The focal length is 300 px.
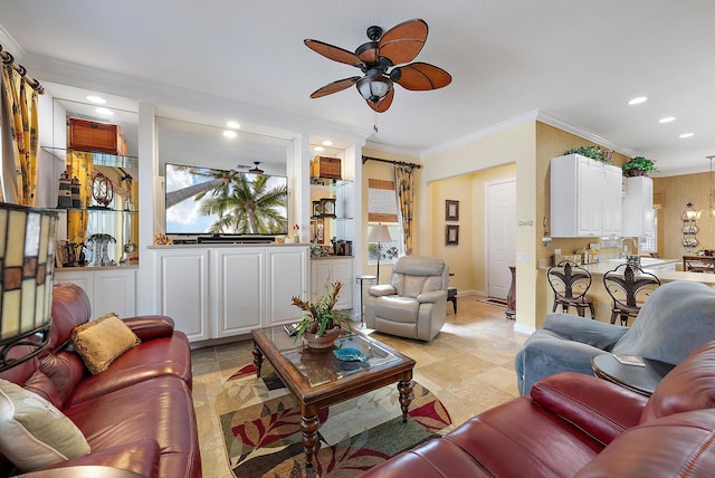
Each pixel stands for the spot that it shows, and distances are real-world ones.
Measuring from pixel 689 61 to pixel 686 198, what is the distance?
6363 millimetres

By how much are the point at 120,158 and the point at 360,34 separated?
276cm

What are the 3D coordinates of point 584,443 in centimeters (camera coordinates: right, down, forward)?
(87, 79, 115)

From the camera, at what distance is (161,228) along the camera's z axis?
3428 mm

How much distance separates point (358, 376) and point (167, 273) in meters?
2.42

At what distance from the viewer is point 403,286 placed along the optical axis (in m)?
4.07

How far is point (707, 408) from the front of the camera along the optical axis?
78cm

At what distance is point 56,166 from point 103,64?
1.17 meters

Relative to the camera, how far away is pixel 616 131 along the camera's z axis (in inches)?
174

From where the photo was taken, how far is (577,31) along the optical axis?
229 cm

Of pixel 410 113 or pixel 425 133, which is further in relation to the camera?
pixel 425 133

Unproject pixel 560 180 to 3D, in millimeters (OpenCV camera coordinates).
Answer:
(2668, -772, 3949)

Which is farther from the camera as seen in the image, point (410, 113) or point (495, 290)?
point (495, 290)

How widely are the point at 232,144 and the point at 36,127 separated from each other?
5.78 ft

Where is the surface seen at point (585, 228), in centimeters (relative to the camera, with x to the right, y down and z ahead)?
(308, -14, 405)

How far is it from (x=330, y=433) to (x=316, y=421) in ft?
1.36

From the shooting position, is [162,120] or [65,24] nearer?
[65,24]

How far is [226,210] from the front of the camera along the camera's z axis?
3.76 meters

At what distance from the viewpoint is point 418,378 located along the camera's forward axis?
2648mm

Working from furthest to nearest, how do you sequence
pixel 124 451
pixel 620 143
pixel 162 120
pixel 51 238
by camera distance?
pixel 620 143, pixel 162 120, pixel 124 451, pixel 51 238

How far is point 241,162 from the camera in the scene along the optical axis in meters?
3.92

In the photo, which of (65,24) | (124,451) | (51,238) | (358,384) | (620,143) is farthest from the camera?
(620,143)

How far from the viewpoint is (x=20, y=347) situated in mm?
1365
